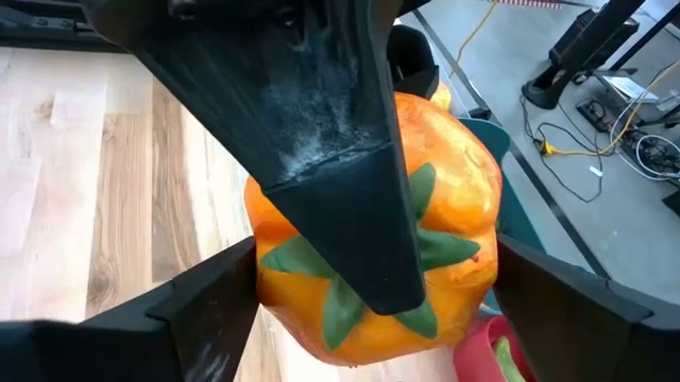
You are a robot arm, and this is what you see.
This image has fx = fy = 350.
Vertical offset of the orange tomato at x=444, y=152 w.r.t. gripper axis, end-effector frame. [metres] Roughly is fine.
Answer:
up 0.03
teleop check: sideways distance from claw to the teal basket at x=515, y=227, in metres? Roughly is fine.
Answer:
right 0.17
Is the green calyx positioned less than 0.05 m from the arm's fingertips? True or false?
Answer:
True.
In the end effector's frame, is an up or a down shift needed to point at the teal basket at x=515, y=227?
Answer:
down
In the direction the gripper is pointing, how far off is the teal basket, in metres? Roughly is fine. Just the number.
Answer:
0.24
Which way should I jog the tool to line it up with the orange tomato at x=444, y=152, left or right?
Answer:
right
